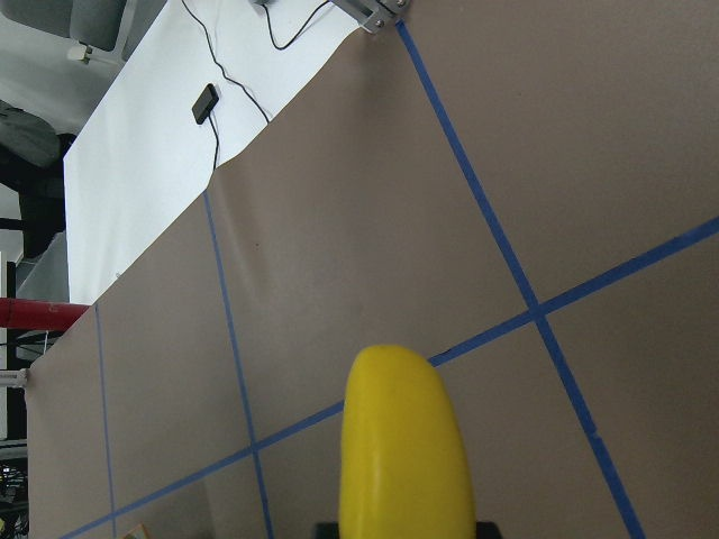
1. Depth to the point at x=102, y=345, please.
0.974 m
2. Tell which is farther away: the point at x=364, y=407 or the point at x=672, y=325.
the point at x=672, y=325
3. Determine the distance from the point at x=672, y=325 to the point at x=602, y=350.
0.051 m
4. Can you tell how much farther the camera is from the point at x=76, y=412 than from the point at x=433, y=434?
0.844 m
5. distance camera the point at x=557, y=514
0.398 m
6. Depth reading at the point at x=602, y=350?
0.393 m
